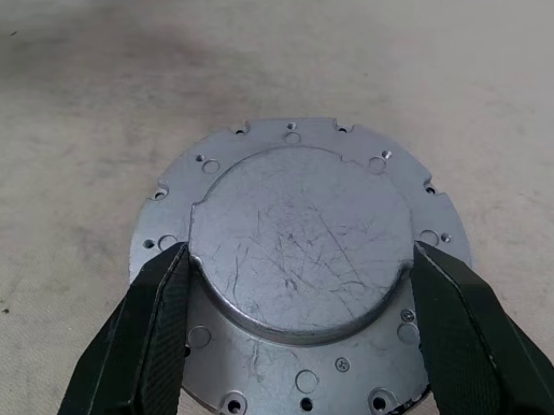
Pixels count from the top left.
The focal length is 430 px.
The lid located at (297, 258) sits 10.0cm from the camera.
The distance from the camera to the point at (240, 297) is 9.5cm.
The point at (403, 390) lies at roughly 9.0cm from the camera.
